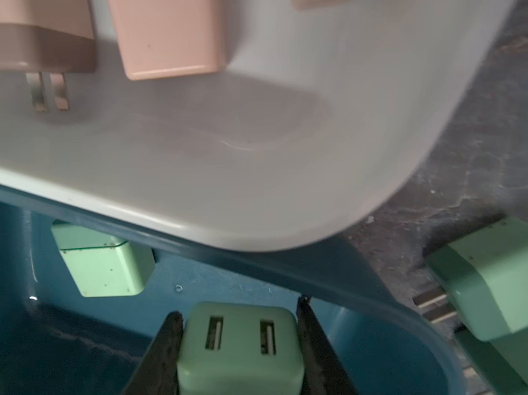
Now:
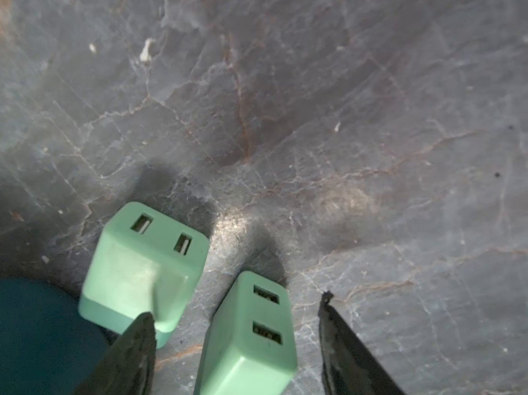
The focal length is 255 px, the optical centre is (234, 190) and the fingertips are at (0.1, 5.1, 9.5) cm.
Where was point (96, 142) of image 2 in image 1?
[526, 160]
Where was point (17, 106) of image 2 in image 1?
[497, 99]
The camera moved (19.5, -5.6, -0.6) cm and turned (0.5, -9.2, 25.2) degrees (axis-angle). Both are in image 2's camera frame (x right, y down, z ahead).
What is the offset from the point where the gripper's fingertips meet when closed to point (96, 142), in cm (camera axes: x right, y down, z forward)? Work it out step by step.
Match in image 1: (526, 160)
Lens distortion: small
Without the rotation = (526, 160) rotated by (-0.5, 9.2, -25.2) degrees = (586, -3)
Parallax in x = 586 - 96 = 490 px
Pixels from centre = 586 - 234 = 352 px
Depth = (focal length * move right - pixels from centre * move ahead) / parallax = (255 * 19.5 - 352 * (-0.6)) / 490 = (4972.5 - (-211.2)) / 490 = 5183.7 / 490 = 10.6 cm
Right of the camera = (x - centre x) * depth / focal length = (96 - 234) * 10.6 / 255 = -5.7 cm
Down from the camera = (y - centre y) * depth / focal length = (142 - 190) * 10.6 / 255 = -2.0 cm
From the fingertips = (right, down, depth) - fingertips = (-5.7, -2.0, 10.6) - (0.1, 5.1, 9.5) = (-5.8, -7.1, 1.1) cm
Between the fingers? no
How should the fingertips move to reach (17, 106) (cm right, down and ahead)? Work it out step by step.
Match in image 1: (497, 99)
Lens distortion: small
Without the rotation = (497, 99) rotated by (-0.5, 9.2, -25.2) degrees = (513, -48)
Parallax in x = 513 - 17 = 496 px
Pixels from centre = 513 - 234 = 279 px
Depth = (focal length * move right - pixels from centre * move ahead) / parallax = (255 * 19.5 - 279 * (-0.6)) / 496 = (4972.5 - (-167.4)) / 496 = 5139.9 / 496 = 10.4 cm
Right of the camera ~ -8.9 cm
Down from the camera ~ -3.2 cm
From the fingertips = (right, down, depth) - fingertips = (-8.9, -3.2, 10.4) - (0.1, 5.1, 9.5) = (-9.0, -8.3, 0.9) cm
Between the fingers? no
